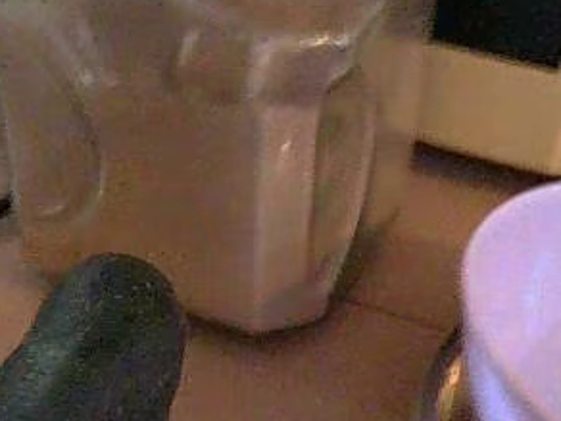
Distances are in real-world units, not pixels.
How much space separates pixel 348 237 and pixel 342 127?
0.042 meters

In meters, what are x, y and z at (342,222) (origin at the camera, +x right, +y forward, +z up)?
(0.020, 0.243, -0.004)

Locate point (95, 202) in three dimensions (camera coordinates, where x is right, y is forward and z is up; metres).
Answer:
(-0.055, 0.243, 0.002)

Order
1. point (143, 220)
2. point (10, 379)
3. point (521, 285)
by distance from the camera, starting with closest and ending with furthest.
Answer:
point (10, 379) → point (521, 285) → point (143, 220)

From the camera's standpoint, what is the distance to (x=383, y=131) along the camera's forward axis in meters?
0.247

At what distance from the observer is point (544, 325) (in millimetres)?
211

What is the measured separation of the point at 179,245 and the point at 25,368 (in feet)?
0.527

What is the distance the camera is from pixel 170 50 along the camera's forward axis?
0.209 metres

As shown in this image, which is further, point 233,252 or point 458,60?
point 458,60

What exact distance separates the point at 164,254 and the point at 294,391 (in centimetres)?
5.8

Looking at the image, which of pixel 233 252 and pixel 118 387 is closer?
pixel 118 387

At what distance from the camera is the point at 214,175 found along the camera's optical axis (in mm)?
221

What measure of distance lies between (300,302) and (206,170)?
0.176 ft

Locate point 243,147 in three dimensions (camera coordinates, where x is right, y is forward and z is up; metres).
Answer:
(-0.009, 0.214, 0.017)

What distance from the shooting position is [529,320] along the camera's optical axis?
20.6cm

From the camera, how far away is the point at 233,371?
246 mm

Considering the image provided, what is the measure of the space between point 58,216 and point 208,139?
0.065 m

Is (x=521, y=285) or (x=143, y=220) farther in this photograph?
(x=143, y=220)

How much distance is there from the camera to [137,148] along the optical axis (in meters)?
0.227

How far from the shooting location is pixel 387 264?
292mm

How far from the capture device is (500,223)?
0.662 feet

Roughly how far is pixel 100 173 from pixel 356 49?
8.3 cm

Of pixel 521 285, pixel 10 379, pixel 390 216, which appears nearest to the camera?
pixel 10 379
